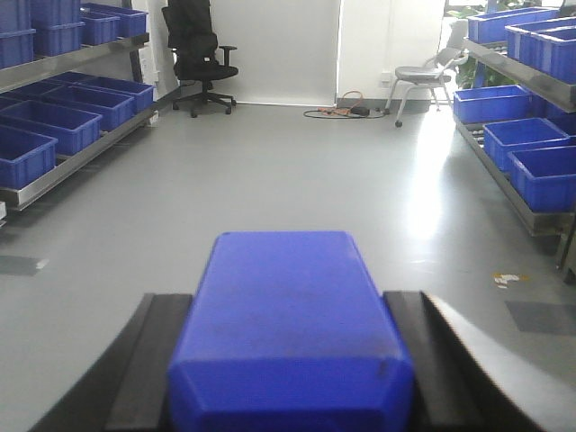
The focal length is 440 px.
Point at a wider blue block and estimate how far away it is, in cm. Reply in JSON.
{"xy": [291, 346], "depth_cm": 8.3}
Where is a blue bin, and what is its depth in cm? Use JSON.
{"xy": [27, 152], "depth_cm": 218.8}
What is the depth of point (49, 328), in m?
1.558
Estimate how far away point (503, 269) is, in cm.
189.5
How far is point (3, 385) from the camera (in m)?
1.327
